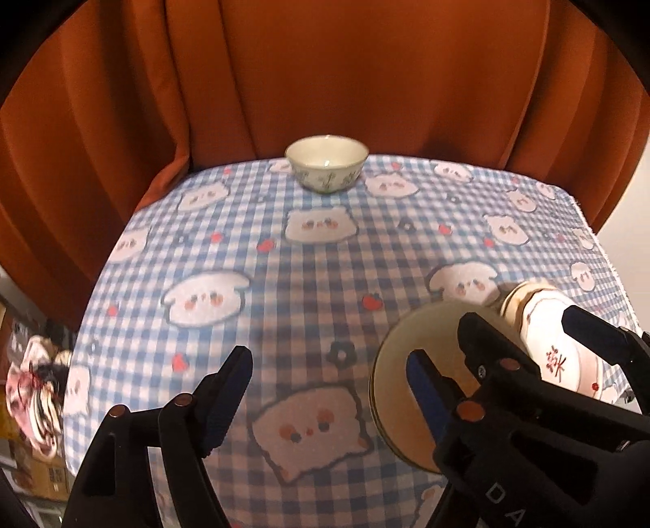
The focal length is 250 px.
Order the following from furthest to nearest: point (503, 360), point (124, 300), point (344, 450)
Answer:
point (124, 300)
point (344, 450)
point (503, 360)

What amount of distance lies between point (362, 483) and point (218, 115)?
22.17 inches

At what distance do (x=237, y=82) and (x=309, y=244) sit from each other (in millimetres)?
327

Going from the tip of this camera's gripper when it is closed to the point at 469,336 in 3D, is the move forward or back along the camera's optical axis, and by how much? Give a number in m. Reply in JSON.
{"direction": "back", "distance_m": 0.032}

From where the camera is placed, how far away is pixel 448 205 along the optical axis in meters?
0.391

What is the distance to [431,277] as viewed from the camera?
0.982ft

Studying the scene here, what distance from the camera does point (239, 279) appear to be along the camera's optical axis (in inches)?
11.51

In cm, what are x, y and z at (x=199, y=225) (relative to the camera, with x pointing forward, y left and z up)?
(35.2, 20.3, 9.3)

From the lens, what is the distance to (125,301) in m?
0.269

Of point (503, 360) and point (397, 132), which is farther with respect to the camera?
point (397, 132)

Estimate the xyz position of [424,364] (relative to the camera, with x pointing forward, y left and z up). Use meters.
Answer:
(0.093, -0.040, -0.033)

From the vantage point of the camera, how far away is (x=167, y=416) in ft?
0.206

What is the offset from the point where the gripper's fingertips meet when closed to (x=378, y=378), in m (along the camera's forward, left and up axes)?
(0.018, -0.033, -0.025)

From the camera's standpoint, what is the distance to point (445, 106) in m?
0.370

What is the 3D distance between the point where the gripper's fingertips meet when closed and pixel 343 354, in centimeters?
11.8

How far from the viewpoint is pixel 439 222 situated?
14.23 inches

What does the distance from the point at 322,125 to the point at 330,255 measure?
288 millimetres

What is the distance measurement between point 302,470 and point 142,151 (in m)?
0.637

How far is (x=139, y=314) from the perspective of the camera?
0.259 metres

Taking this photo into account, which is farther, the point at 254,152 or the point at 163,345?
the point at 254,152

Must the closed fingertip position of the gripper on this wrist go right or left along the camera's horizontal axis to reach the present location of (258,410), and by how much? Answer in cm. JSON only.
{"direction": "left", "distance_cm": 6.4}

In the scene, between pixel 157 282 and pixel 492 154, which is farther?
pixel 492 154

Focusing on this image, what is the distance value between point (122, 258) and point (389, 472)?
0.474 m

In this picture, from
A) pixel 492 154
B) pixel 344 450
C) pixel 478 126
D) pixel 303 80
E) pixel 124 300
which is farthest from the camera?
pixel 492 154

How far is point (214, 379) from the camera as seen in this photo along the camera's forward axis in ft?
0.281

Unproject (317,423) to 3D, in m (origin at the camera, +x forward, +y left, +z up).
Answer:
(0.203, 0.009, -0.127)

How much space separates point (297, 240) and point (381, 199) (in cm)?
16.3
